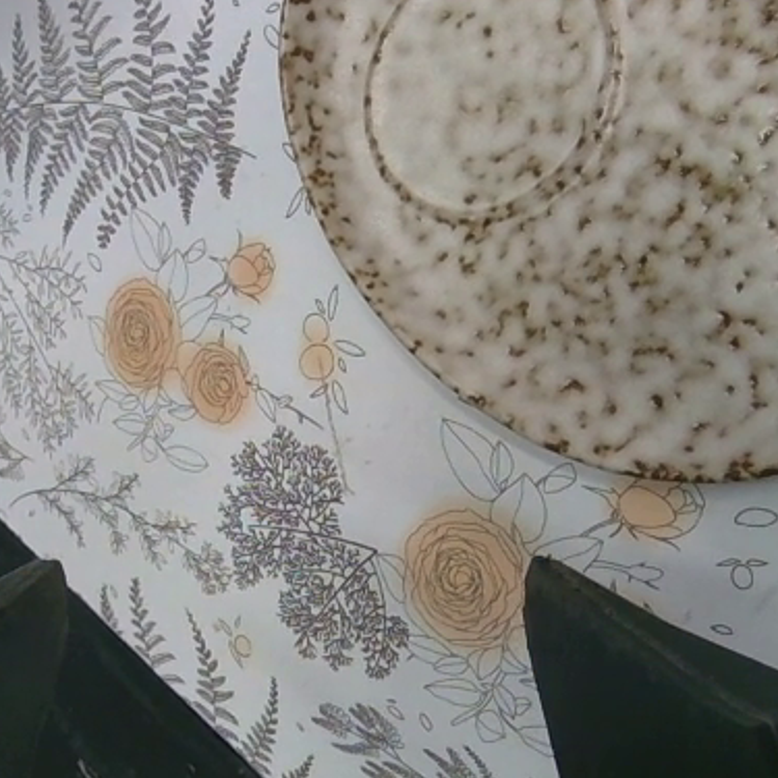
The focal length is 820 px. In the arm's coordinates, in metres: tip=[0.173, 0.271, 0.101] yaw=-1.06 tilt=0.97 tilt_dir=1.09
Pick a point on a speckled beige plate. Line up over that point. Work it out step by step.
Speckled beige plate: at (644, 202)
Spot straight below the gripper: (501, 519)
Gap right in the picture ≈ 0.036 m
Gap up in the picture ≈ 0.076 m
Picture right, in the arm's axes = (cos(yaw), sin(yaw)) = (cos(-1.06), sin(-1.06)) = (0.489, -0.872)
Picture up, in the arm's axes = (-sin(yaw), cos(yaw)) = (0.872, 0.489)
Move = gap right * picture right + gap up * picture up = 0.036 * (0.489, -0.872) + 0.076 * (0.872, 0.489) = (0.084, 0.006) m
Target = tip + move = (0.173, 0.271) + (0.084, 0.006) = (0.257, 0.277) m
Distance to move = sqrt(0.084^2 + 0.006^2) = 0.084 m
Lined up to begin with (within 0.02 m)? 0.084 >= 0.02, so no
